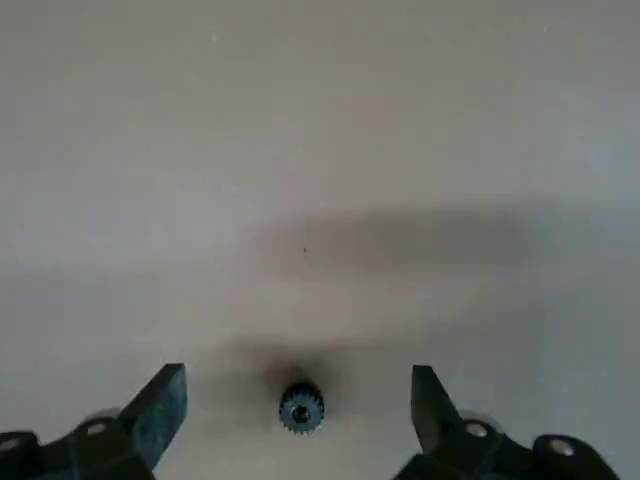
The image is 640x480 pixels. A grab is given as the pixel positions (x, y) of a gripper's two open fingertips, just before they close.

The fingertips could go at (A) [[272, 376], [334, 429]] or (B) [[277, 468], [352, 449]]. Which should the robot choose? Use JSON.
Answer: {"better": "A", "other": "misses"}

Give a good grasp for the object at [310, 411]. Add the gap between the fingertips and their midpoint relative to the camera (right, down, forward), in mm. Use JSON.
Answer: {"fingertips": [[259, 399], [344, 410]], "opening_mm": 42, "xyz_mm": [-10, 79, 191]}

